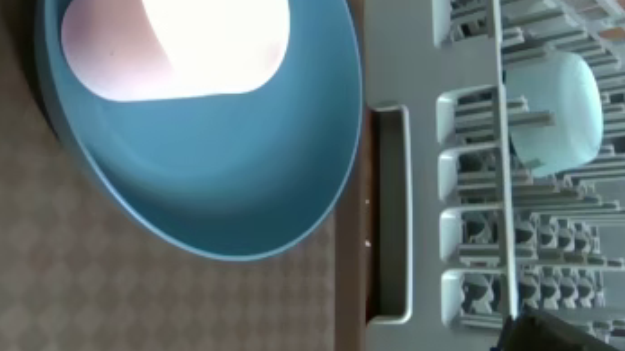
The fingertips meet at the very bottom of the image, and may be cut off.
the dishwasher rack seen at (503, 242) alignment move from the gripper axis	17 cm to the right, 14 cm down
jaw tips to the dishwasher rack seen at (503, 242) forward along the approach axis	22 cm
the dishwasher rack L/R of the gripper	right
